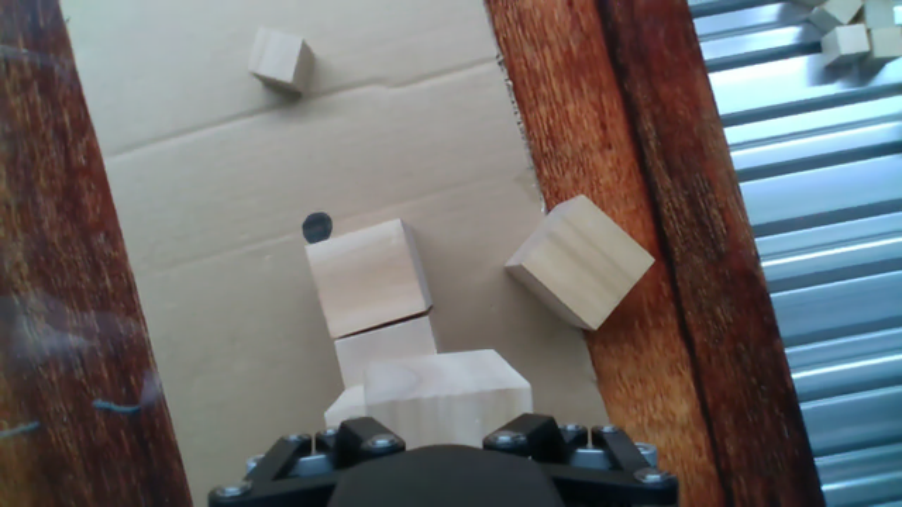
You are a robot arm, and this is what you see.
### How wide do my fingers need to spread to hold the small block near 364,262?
0.062 m

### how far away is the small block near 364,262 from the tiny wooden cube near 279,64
0.145 m

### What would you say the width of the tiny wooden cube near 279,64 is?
0.039 m

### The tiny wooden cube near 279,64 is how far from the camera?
0.414 m

